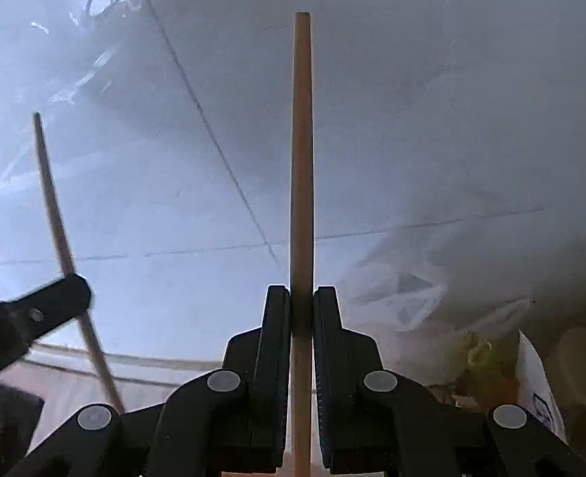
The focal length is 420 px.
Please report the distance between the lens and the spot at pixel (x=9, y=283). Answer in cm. The depth is 40.5 cm.
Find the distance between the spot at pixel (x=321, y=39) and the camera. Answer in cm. Roughly 16.8 cm from the viewpoint.
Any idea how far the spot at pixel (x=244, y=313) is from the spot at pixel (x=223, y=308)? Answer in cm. Around 1.8 cm.
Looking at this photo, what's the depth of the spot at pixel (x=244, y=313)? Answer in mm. Roughly 351 mm from the viewpoint.
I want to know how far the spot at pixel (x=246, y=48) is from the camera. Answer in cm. It's roughly 17.6 cm from the lens.
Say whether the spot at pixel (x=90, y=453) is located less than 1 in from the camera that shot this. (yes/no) No.
